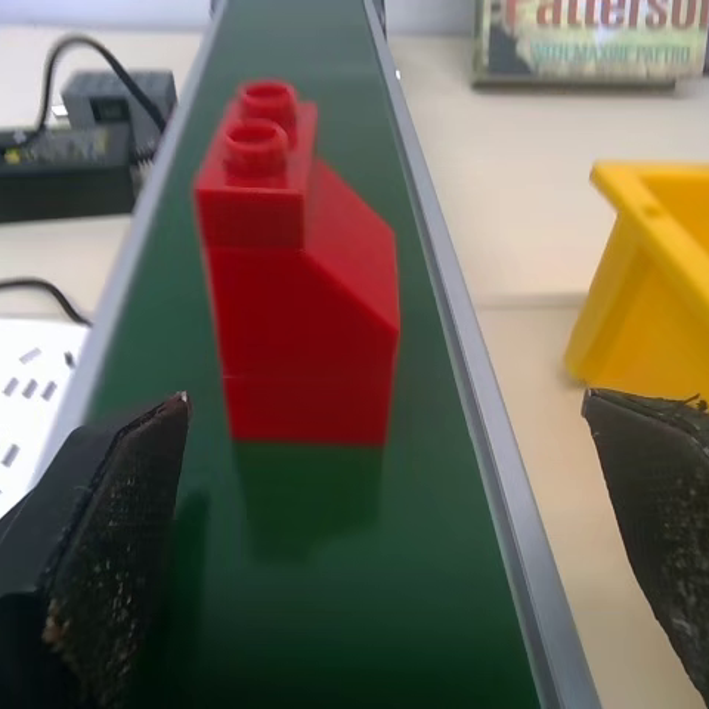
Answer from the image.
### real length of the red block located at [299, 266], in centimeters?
6.7 centimetres

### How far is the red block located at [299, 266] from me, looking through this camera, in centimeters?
9.1 centimetres

